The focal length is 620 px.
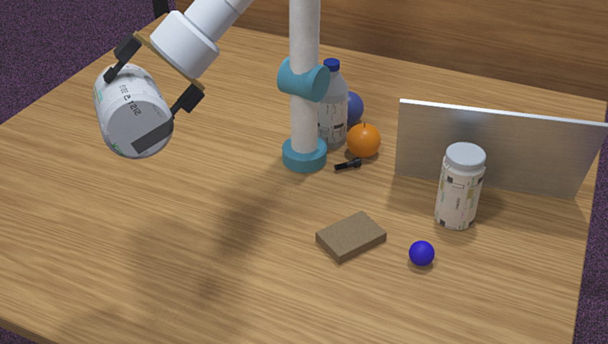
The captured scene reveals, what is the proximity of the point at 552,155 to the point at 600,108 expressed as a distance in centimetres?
39.7

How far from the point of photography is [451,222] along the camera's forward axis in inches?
40.17

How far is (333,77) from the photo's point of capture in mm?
1135

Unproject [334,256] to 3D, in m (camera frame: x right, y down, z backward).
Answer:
(0.048, 0.132, -0.977)

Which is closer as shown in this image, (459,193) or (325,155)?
(459,193)

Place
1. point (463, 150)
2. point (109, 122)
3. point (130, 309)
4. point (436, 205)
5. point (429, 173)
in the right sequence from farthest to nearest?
point (429, 173) → point (436, 205) → point (463, 150) → point (130, 309) → point (109, 122)

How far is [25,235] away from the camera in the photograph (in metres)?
1.034

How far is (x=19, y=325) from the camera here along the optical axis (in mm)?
892

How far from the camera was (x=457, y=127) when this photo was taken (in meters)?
1.006

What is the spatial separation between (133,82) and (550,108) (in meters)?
0.945

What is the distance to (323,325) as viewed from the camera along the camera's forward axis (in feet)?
2.908

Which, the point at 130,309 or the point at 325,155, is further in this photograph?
the point at 325,155

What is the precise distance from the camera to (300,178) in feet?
3.754

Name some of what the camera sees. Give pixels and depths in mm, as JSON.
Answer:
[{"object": "jar", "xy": [459, 185], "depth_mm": 971}, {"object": "ball", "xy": [421, 253], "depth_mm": 947}, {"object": "bolt", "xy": [348, 164], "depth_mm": 1155}, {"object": "bottle", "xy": [333, 108], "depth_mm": 1157}]

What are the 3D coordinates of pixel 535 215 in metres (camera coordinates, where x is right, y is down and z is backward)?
(0.394, 0.074, -1.061)

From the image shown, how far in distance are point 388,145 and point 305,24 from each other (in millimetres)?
337

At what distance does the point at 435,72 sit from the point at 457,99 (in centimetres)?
12.2

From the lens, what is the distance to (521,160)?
1.038m
